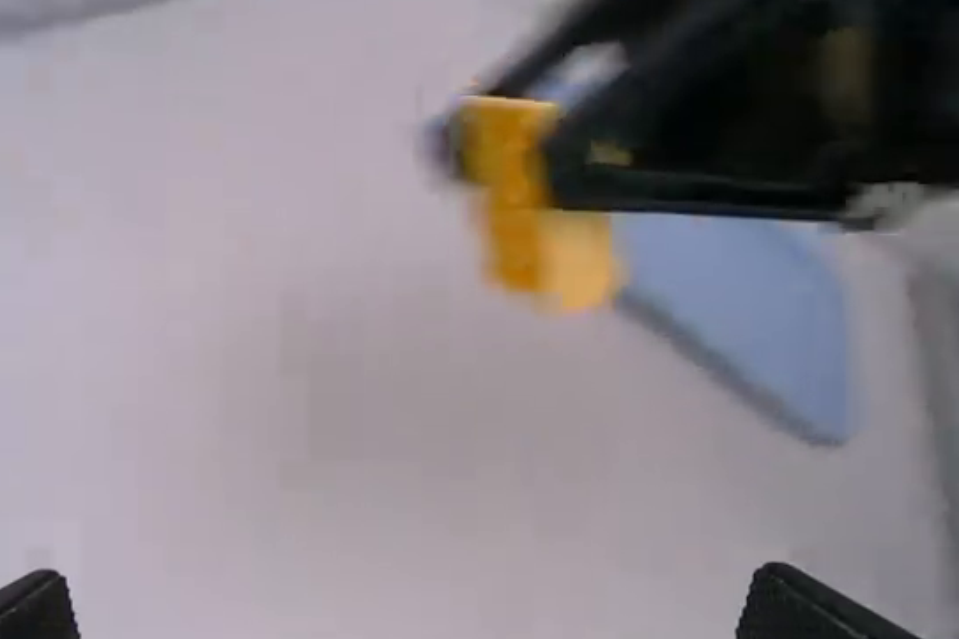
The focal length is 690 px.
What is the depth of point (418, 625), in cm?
27.7
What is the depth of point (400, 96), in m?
0.509
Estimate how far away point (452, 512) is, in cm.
31.5
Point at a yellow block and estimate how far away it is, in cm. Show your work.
Pixel: (547, 252)
Endpoints: (523, 99), (562, 306)
Span in pixels = sqrt((562 - 523)^2 + (306 - 99)^2) = 211 px
Real span: about 4.7 cm
Depth = focal length * real span / span in pixels = 690 * 4.7 / 211 = 15.4 cm
